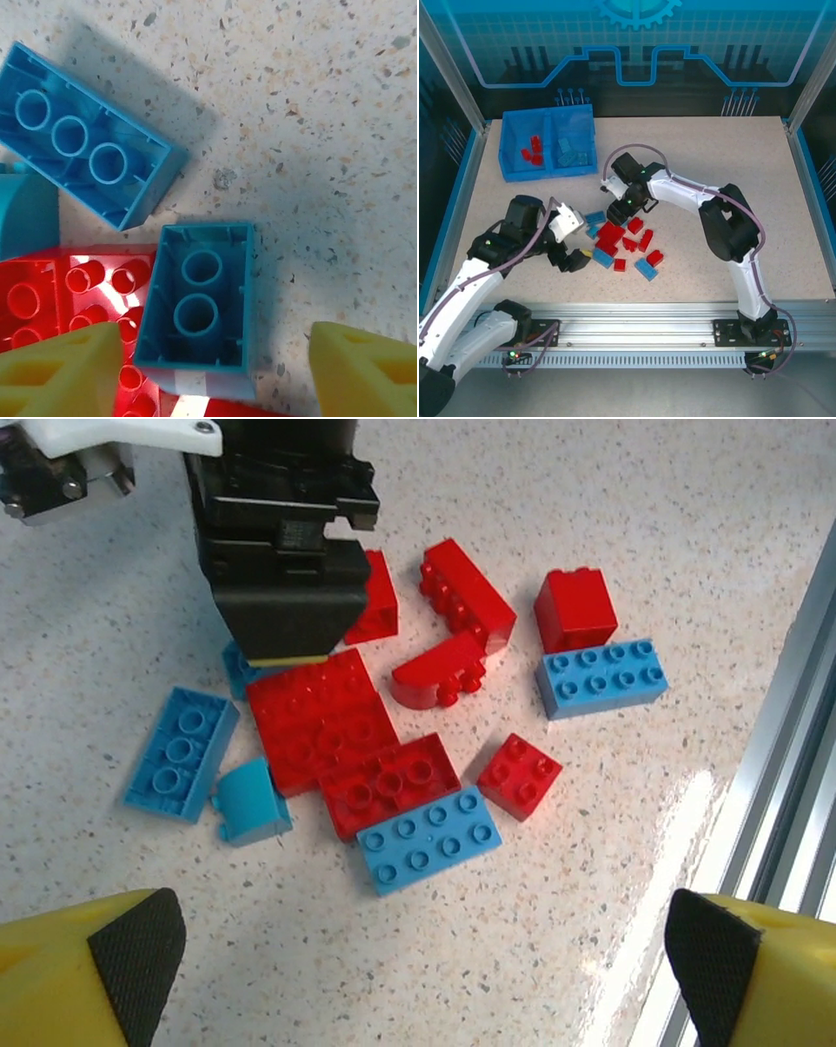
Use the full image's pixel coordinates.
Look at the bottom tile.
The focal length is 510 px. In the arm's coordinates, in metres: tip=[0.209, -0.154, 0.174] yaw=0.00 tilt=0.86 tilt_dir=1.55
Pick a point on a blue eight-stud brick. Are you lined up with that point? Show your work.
Blue eight-stud brick: pixel (429, 841)
Spot straight below the gripper: (415, 932)
Gap right in the image ≈ 0.006 m
Gap up in the image ≈ 0.041 m
Image right, in the arm's axes = (cos(yaw), sin(yaw)) = (cos(0.00), sin(0.00)) = (1.000, 0.000)
Image up, in the arm's axes = (-sin(yaw), cos(yaw)) = (0.000, 1.000)
Move = gap right × image right + gap up × image up = 0.006 × (1.000, 0.000) + 0.041 × (0.000, 1.000) = (0.006, 0.041) m
Target = tip + move = (0.209, -0.154) + (0.006, 0.041) = (0.215, -0.113) m
Length of the move = √(0.006² + 0.041²) = 0.041 m
Lined up (within 0.02 m)? 0.041 ≥ 0.02, so no
